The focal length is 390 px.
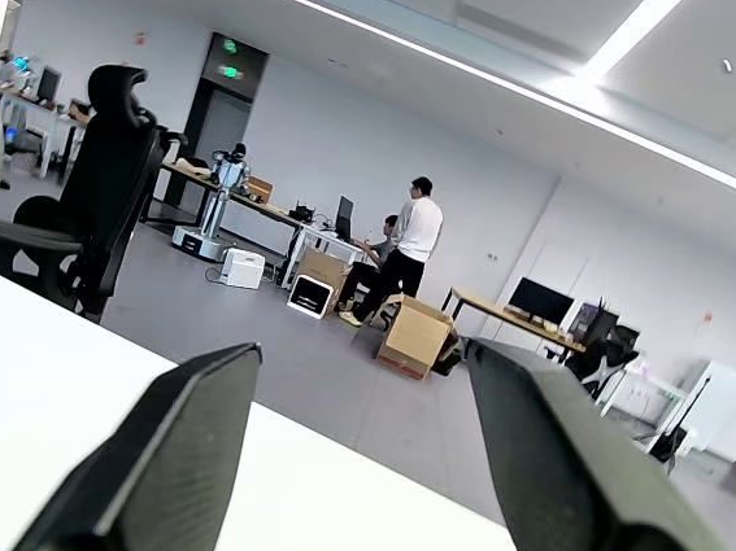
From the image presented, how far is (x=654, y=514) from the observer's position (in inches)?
1.86

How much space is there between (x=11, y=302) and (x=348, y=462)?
0.428 m

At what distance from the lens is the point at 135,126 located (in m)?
1.046

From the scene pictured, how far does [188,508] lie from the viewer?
2.53 inches

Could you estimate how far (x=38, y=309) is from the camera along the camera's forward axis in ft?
1.546

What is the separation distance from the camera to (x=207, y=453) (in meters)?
0.072

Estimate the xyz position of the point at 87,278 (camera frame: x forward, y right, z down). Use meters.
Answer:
(1.054, -0.735, 0.009)

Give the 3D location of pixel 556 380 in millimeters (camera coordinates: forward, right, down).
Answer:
(68, 34, 19)

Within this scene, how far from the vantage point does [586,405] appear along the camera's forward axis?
0.209 ft

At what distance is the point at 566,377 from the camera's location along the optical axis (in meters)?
0.070

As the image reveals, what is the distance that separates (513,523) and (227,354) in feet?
0.219

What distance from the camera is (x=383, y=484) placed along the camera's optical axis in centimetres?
40.6

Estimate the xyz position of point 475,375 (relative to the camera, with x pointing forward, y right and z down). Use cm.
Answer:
(9.4, 2.6, 2.5)

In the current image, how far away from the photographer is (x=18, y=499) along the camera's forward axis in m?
0.249
